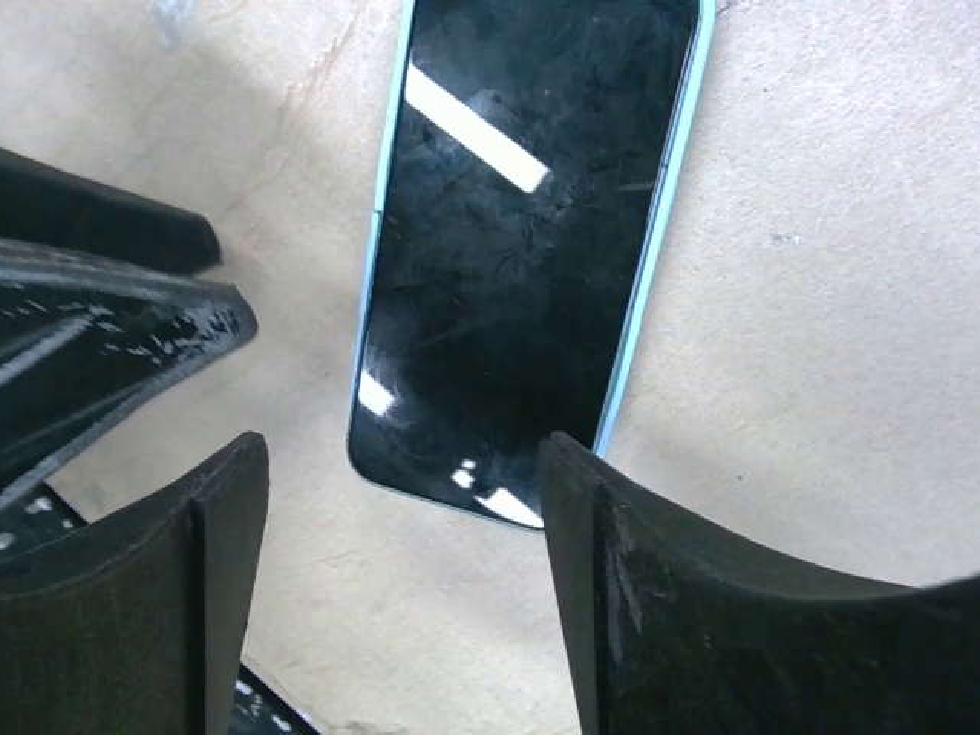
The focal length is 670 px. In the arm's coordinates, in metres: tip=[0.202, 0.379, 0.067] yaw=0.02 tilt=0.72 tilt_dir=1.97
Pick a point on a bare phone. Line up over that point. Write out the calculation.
Bare phone: at (544, 88)
Where the gripper would land: (452, 396)
Error right in the picture ~ 0.023 m
Error up in the picture ~ 0.081 m
Picture right, in the arm's axes = (cos(yaw), sin(yaw)) = (cos(0.02), sin(0.02)) = (1.000, 0.020)
Picture up, in the arm's axes = (-sin(yaw), cos(yaw)) = (-0.020, 1.000)
Move = error right * picture right + error up * picture up = 0.023 * (1.000, 0.020) + 0.081 * (-0.020, 1.000) = (0.021, 0.081) m
Target = tip + move = (0.202, 0.379) + (0.021, 0.081) = (0.223, 0.460) m
Distance to move = sqrt(0.021**2 + 0.081**2) = 0.084 m
Already lined up (within 0.02 m)? 0.084 >= 0.02, so no
